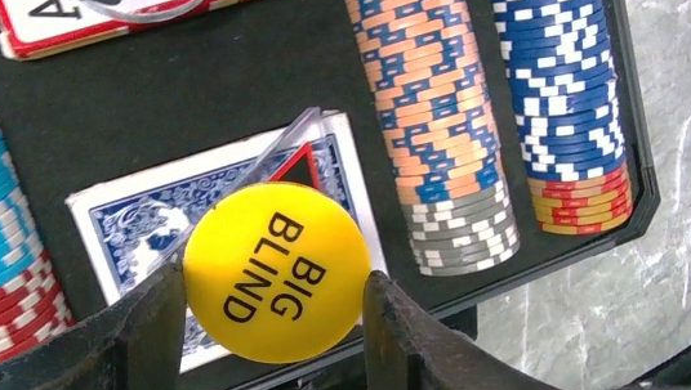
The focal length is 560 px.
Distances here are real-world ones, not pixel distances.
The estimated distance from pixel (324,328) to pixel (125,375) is 0.07 metres.
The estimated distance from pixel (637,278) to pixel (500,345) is 0.09 metres.
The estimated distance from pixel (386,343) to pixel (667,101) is 0.26 metres.
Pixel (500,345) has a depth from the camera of 0.28 metres.
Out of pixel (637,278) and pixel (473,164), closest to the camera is pixel (473,164).
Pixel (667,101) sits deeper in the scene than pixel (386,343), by 0.20 metres.
